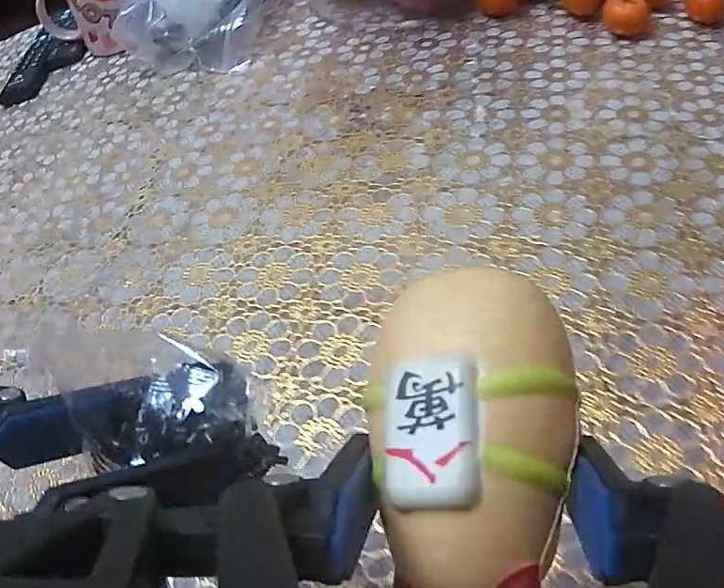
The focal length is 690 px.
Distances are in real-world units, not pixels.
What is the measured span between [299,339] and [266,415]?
4.5 cm

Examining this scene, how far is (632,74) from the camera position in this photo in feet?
1.439

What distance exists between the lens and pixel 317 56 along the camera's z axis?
532 mm

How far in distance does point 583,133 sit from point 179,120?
29.9 centimetres

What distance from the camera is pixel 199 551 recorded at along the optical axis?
9.2cm

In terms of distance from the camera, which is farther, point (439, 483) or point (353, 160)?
point (353, 160)

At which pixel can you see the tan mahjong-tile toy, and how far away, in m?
(473, 425), 0.120 m

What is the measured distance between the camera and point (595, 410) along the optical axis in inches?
11.49

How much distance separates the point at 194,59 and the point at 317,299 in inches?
11.95

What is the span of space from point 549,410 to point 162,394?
0.096m

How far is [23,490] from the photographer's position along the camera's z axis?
1.092 feet

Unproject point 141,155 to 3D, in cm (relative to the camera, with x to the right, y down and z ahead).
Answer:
(-16.6, -10.1, 49.9)

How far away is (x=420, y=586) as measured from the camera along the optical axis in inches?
4.69

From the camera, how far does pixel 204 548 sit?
9.2cm

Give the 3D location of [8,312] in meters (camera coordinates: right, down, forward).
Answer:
(-0.235, 0.012, 0.423)

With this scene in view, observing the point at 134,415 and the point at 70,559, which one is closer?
the point at 70,559

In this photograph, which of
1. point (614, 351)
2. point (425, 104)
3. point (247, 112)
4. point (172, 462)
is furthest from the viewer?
point (247, 112)

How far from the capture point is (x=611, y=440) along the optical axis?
0.281 metres

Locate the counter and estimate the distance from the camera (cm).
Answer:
[398,172], 42.0 cm
